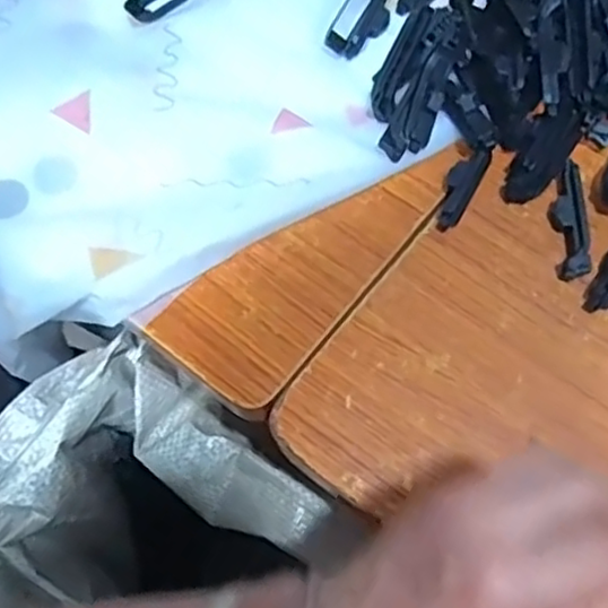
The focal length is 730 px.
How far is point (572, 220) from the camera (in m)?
0.423
